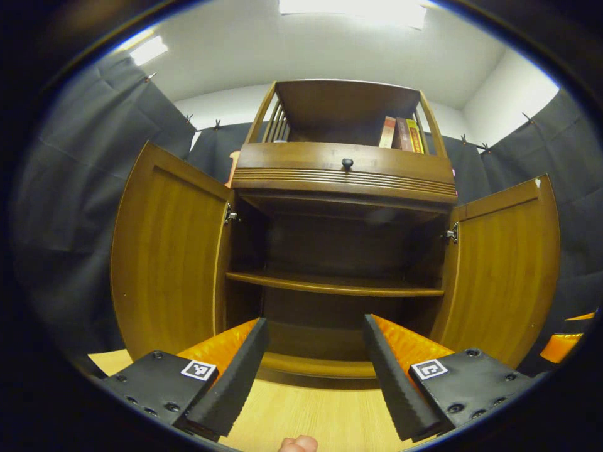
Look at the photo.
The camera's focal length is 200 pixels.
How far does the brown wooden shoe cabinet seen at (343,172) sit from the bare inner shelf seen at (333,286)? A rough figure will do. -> Roughly 30 cm in a straight line.
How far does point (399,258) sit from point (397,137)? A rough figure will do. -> Roughly 53 cm in a straight line.
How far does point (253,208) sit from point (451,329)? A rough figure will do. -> Roughly 66 cm in a straight line.
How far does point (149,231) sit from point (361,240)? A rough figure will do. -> Roughly 69 cm in a straight line.
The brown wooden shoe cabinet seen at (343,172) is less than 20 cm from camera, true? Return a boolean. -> false
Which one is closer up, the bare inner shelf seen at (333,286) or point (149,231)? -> Point (149,231) is nearer.
